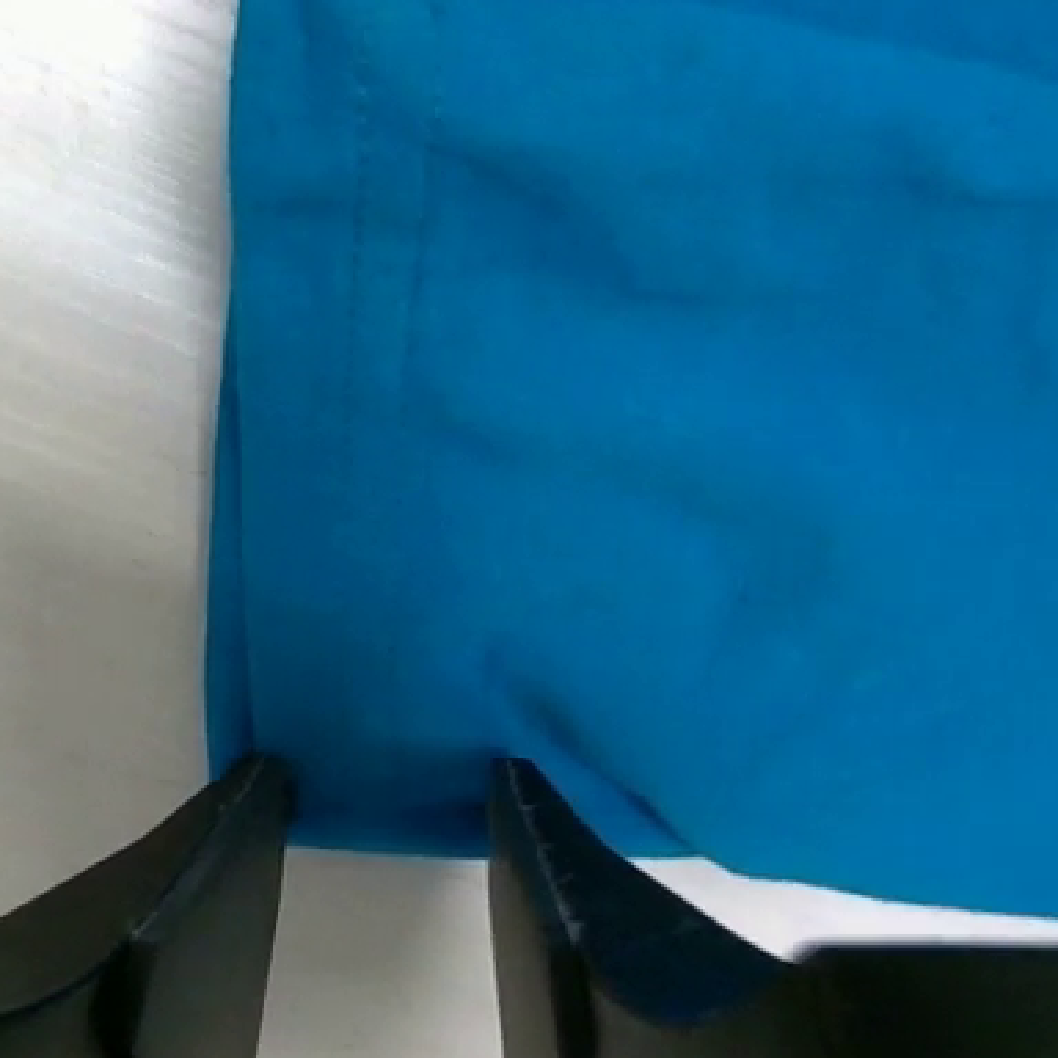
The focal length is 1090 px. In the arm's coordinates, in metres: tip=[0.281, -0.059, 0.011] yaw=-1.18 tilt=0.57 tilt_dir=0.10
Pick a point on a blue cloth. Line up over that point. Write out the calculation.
Blue cloth: pixel (775, 406)
Where the gripper would land: (380, 776)
Gap right in the picture ≈ 0.051 m
Gap up in the picture ≈ 0.049 m
Picture right, in the arm's axes = (cos(yaw), sin(yaw)) = (cos(-1.18), sin(-1.18)) = (0.381, -0.925)
Picture up, in the arm's axes = (-sin(yaw), cos(yaw)) = (0.925, 0.381)
Move = gap right × picture right + gap up × picture up = 0.051 × (0.381, -0.925) + 0.049 × (0.925, 0.381) = (0.065, -0.029) m
Goal = tip + move = (0.281, -0.059) + (0.065, -0.029) = (0.346, -0.088) m
Length of the move = √(0.065² + (-0.029)²) = 0.071 m
Lined up already (within 0.02 m)? 0.071 ≥ 0.02, so no
